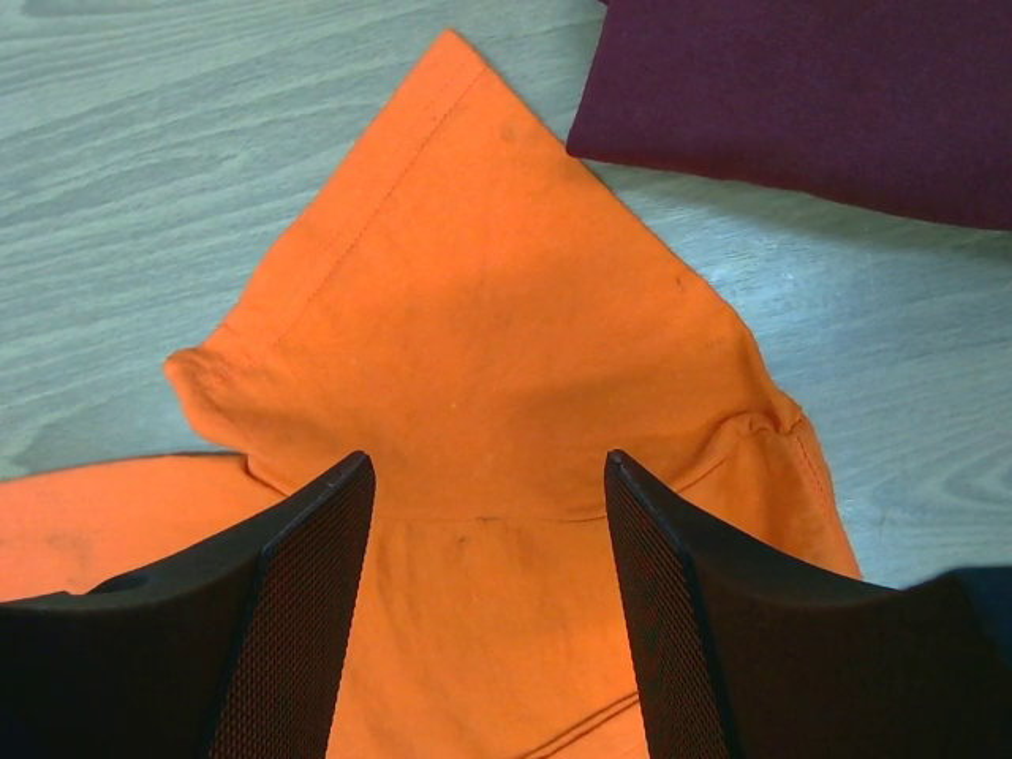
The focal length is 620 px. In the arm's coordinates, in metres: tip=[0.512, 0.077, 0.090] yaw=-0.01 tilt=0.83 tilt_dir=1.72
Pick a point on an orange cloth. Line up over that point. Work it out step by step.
Orange cloth: at (465, 317)
Spot straight below the gripper: (529, 427)
Error right in the picture ≈ -0.022 m
Error up in the picture ≈ 0.039 m
Picture right, in the arm's axes = (cos(yaw), sin(yaw)) = (cos(-0.01), sin(-0.01)) = (1.000, -0.010)
Picture up, in the arm's axes = (-sin(yaw), cos(yaw)) = (0.010, 1.000)
Move = error right × picture right + error up × picture up = -0.022 × (1.000, -0.010) + 0.039 × (0.010, 1.000) = (-0.022, 0.039) m
Goal = tip + move = (0.512, 0.077) + (-0.022, 0.039) = (0.490, 0.116) m
Distance to move = √((-0.022)² + 0.039²) = 0.045 m
Lined up already (within 0.02 m)? 0.045 ≥ 0.02, so no
